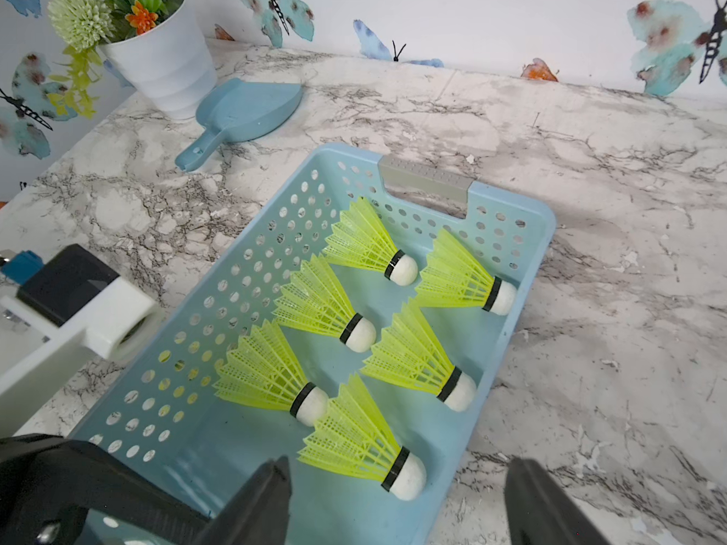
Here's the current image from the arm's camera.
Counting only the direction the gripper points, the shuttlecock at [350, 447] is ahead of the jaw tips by 0.113 meters.
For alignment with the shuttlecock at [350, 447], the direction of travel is left.
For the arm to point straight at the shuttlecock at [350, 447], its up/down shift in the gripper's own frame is 0.122 meters down.
